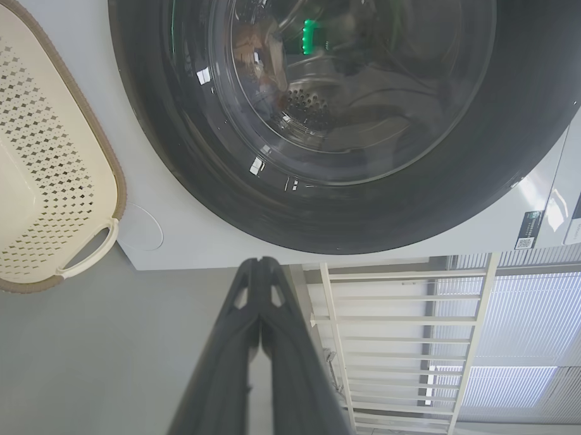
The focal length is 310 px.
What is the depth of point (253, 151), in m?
0.40
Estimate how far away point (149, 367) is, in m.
0.61
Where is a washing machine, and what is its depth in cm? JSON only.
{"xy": [180, 244], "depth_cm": 52.0}
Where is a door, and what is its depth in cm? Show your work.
Location: (496, 150)
Edges: (140, 123), (568, 123)
Size in the image = 568 - 140 = 428 px
True size ≈ 44.7 cm
Depth = focal length × true size / size in the image = 310 × 44.7 / 428 = 32.4 cm
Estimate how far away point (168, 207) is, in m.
0.47
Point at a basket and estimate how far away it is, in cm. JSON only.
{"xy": [110, 162], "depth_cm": 41.6}
